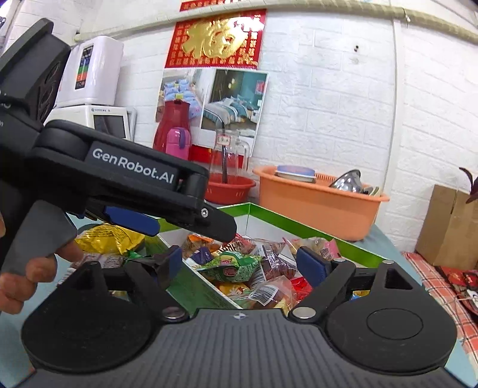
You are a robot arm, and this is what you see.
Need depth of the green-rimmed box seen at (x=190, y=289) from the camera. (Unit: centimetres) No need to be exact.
19 cm.
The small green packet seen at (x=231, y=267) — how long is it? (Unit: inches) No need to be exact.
2 in.
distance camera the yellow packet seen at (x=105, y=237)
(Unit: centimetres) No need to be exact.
26 cm.
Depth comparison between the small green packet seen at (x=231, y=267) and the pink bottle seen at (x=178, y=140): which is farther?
The pink bottle.
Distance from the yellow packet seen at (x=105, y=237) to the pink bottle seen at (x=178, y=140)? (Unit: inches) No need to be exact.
13 in.
